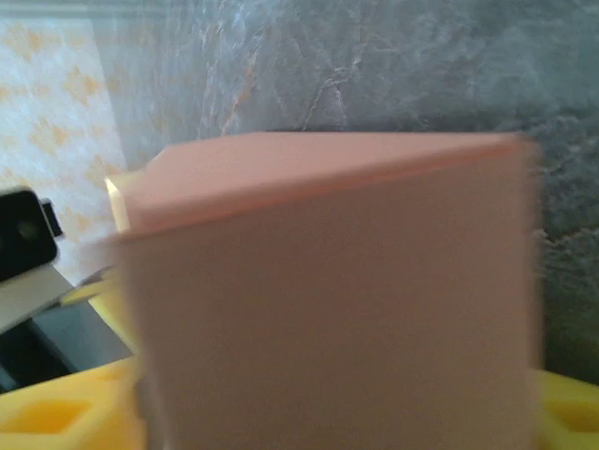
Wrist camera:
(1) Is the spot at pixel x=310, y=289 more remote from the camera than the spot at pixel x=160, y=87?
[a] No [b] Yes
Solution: [a] No
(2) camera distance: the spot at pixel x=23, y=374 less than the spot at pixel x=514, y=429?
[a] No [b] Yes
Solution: [a] No
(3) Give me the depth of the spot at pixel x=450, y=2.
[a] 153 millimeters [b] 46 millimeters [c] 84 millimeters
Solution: [c] 84 millimeters
